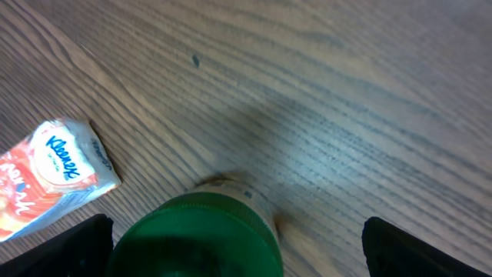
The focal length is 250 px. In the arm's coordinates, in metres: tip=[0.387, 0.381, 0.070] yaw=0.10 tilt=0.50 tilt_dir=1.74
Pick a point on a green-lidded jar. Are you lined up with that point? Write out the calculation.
Green-lidded jar: at (205, 235)
Spot straight below the gripper: (243, 229)
Offset right in the picture: about -0.012 m
Offset up in the picture: about 0.000 m
Picture right, in the arm's axes = (cos(yaw), sin(yaw)) = (cos(0.10), sin(0.10)) = (0.995, 0.100)
Picture up, in the arm's axes = (-sin(yaw), cos(yaw)) = (-0.100, 0.995)
Move = offset right * picture right + offset up * picture up = -0.012 * (0.995, 0.100) + 0.000 * (-0.100, 0.995) = (-0.012, -0.001) m
Goal = tip + move = (0.387, 0.381) + (-0.012, -0.001) = (0.375, 0.380) m
Distance to move = sqrt((-0.012)^2 + (-0.001)^2) = 0.012 m
Lined up (within 0.02 m)? 0.012 < 0.02, so yes
